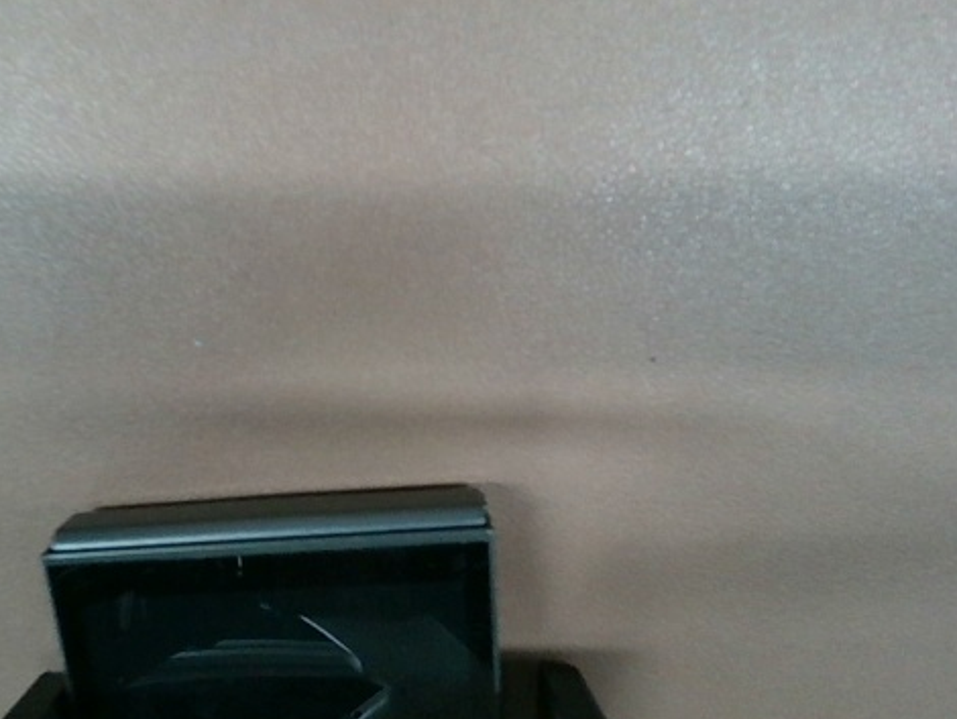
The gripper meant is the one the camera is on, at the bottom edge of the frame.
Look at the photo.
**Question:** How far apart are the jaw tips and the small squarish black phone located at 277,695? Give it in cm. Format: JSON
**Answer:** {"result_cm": 3.9}

